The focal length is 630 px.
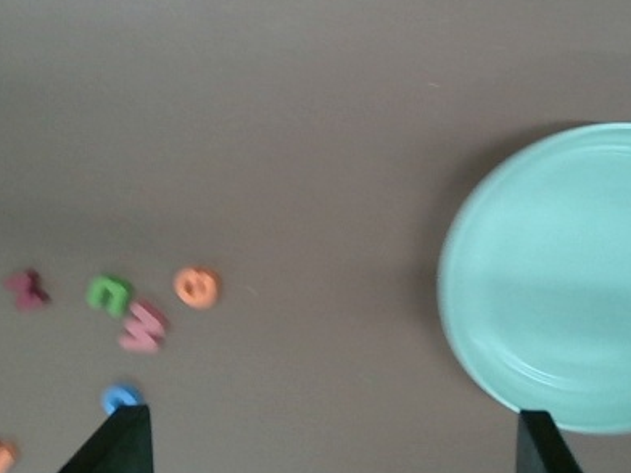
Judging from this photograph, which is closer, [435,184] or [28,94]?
[435,184]

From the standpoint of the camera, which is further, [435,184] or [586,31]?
[435,184]

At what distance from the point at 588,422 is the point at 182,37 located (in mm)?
353

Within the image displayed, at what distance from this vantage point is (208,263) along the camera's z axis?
42.4 centimetres

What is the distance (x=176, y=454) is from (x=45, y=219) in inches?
7.63

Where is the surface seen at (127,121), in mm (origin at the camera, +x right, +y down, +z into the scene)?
(-117, -73, 401)

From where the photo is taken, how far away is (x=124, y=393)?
464 millimetres

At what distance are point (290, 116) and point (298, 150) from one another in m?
0.021

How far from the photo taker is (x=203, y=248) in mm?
421

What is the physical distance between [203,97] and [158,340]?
6.79 inches

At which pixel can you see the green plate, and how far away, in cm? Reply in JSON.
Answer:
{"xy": [614, 275], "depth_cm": 37.2}

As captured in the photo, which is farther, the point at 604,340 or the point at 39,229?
the point at 39,229

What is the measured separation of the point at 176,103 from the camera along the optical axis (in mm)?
392

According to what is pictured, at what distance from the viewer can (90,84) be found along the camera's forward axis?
0.398m

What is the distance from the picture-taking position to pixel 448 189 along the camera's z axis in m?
0.379

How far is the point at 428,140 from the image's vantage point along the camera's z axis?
372mm

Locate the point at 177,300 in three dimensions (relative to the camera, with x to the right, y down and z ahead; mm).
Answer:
(-92, 42, 437)

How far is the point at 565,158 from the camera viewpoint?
1.148ft
